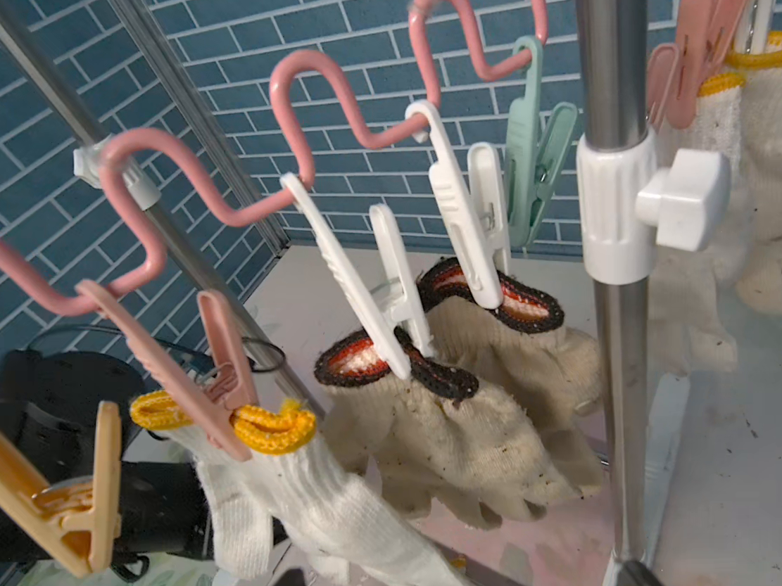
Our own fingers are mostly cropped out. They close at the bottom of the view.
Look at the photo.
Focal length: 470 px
How far are the pincers' tips from the white clip @ (478, 281)?
Answer: 12 cm.
Is the beige clip @ (65, 516) left or right of the gripper, and by how much?
Answer: 15 cm to the left.
How far ahead of the fingertips, in the direction they point, is the beige clip @ (65, 516)?
Answer: 7 cm.
